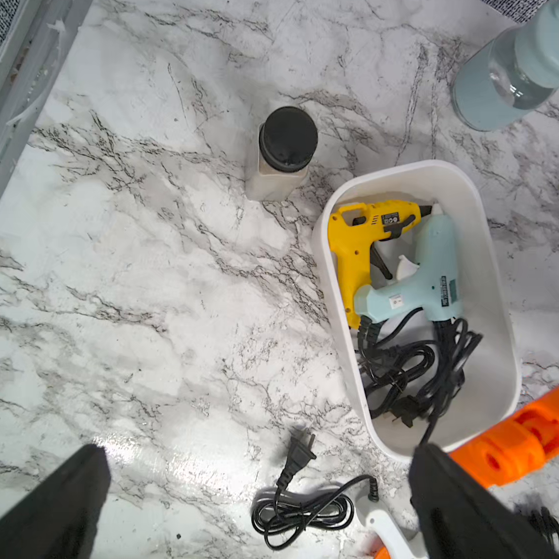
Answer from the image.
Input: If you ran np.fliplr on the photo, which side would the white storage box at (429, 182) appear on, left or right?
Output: Left
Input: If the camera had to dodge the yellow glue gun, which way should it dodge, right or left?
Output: Left
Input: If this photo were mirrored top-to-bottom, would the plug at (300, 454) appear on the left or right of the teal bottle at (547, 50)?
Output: Left
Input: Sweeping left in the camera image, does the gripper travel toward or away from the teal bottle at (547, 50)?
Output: Away from
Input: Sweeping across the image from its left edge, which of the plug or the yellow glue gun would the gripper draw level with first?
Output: The plug
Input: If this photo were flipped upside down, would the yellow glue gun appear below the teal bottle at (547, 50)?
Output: No
